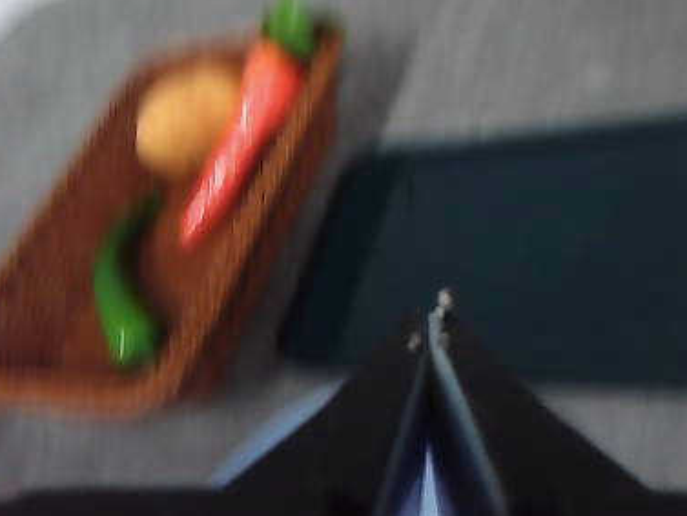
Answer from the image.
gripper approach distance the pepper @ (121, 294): 334 millimetres.
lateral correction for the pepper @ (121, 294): Left.
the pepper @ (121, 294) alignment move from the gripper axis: Left: 187 millimetres; down: 177 millimetres.
